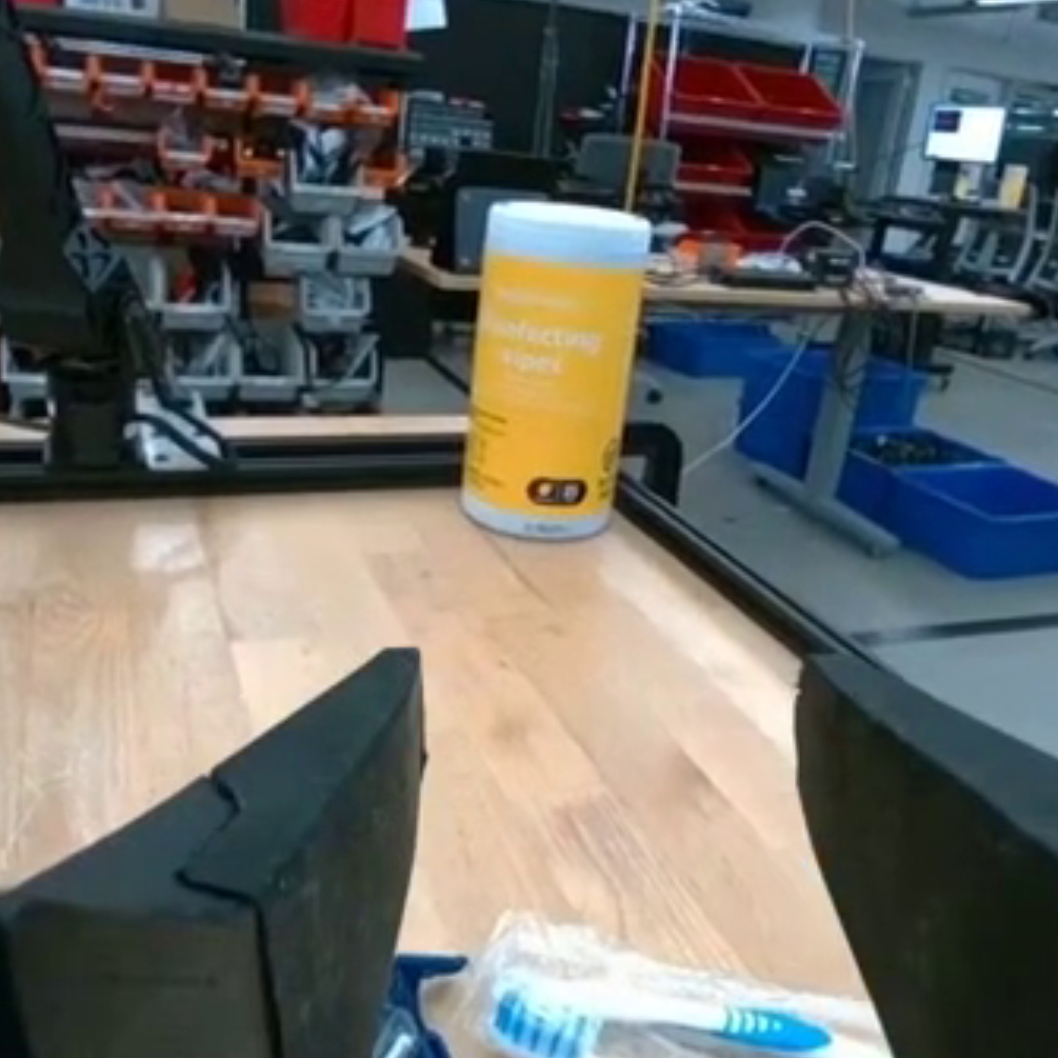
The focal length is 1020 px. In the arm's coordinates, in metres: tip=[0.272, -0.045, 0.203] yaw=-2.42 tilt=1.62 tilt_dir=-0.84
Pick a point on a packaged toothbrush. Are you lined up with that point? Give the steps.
Packaged toothbrush: at (658, 1024)
Spot straight below the gripper: below the image
Gap right in the image ≈ 0.050 m
Gap up in the image ≈ 0.154 m
Image right, in the arm's axes = (cos(yaw), sin(yaw)) = (cos(-2.42), sin(-2.42)) = (-0.751, -0.661)
Image up, in the arm's axes = (-sin(yaw), cos(yaw)) = (0.661, -0.751)
Move = gap right × image right + gap up × image up = 0.050 × (-0.751, -0.661) + 0.154 × (0.661, -0.751) = (0.064, -0.149) m
Goal = tip + move = (0.272, -0.045) + (0.064, -0.149) = (0.336, -0.194) m
Distance to move = √(0.064² + (-0.149)²) = 0.162 m
Lined up (within 0.02 m)? 0.162 ≥ 0.02, so no
